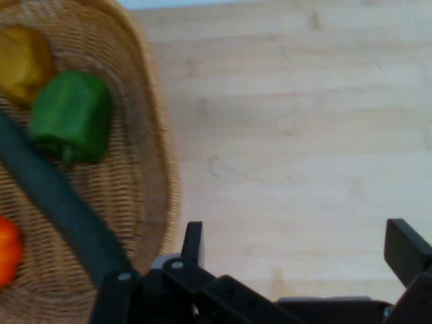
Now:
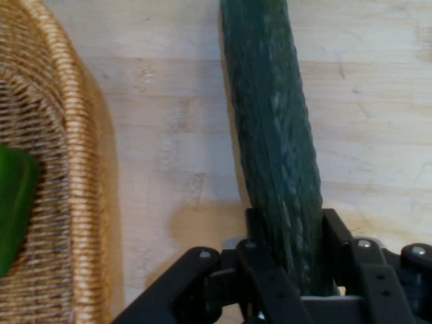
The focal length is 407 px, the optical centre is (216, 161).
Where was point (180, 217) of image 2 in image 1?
[201, 119]
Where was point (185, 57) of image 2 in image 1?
[194, 39]
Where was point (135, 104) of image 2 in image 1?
[168, 65]
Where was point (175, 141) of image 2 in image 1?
[193, 81]
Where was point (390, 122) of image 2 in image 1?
[306, 60]
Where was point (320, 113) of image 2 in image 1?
[270, 59]
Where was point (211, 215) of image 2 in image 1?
[218, 116]
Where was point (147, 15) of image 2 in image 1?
[170, 19]
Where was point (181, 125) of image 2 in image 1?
[196, 73]
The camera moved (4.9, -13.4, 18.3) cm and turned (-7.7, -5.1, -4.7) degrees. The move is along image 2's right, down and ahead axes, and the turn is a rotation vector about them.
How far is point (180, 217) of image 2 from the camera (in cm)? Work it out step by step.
In image 1: (201, 119)
Lens distortion: small
With the camera's turn undone = (201, 119) rotated by (7.7, 5.1, 4.7) degrees = (243, 63)
Disparity in y = 63 - 217 = -154 px
Pixels from centre = 63 - 161 = -98 px
Depth = (focal length * move down - pixels from centre * move ahead) / disparity = (407 * (-13.4) - (-98) * 18.3) / (-154) = (-5453.8 - (-1793.4)) / (-154) = -3660.4 / (-154) = 23.8 cm
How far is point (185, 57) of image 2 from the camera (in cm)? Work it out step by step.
In image 1: (194, 39)
Lens distortion: small
With the camera's turn undone = (194, 39) rotated by (7.7, 5.1, 4.7) degrees = (243, -23)
Disparity in y = -23 - 57 = -80 px
Pixels from centre = -23 - 161 = -184 px
Depth = (focal length * move down - pixels from centre * move ahead) / disparity = (407 * (-13.4) - (-184) * 18.3) / (-80) = (-5453.8 - (-3367.2)) / (-80) = -2086.6 / (-80) = 26.1 cm
